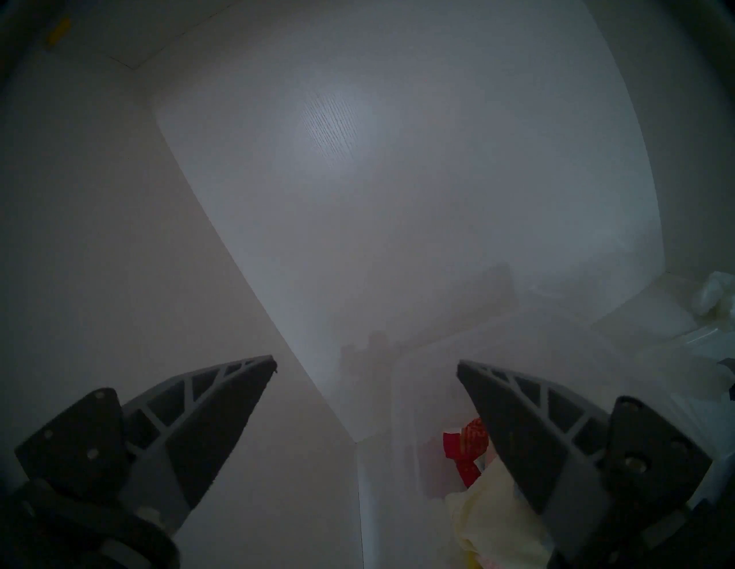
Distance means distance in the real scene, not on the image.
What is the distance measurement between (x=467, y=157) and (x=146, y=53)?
0.628 m

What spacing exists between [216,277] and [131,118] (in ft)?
0.970

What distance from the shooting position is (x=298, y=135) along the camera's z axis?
0.471m

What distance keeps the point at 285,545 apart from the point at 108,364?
285mm

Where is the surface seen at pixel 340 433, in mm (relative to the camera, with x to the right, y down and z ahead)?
(-57, 340, 607)

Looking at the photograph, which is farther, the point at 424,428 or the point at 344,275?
the point at 424,428

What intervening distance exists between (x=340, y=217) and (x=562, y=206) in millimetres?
466

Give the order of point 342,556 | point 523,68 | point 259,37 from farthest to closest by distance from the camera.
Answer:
point 523,68 > point 259,37 > point 342,556

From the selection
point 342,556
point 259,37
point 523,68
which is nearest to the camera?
point 342,556

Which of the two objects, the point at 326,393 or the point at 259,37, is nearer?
the point at 259,37

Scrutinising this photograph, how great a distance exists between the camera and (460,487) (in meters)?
0.438

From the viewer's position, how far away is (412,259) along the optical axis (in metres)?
0.550

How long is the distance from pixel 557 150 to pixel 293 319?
2.113 ft

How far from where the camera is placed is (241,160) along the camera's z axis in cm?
47.2

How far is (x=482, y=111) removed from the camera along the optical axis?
486mm

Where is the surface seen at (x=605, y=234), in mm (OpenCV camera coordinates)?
(556, -112, 574)

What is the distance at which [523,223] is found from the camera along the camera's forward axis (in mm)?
551

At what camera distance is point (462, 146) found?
50.0 cm

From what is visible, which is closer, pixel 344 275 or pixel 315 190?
pixel 315 190

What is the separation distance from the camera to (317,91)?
0.453m

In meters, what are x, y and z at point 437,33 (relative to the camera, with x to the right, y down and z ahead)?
(0.132, -0.456, 0.440)

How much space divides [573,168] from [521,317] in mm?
340

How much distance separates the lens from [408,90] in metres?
0.466
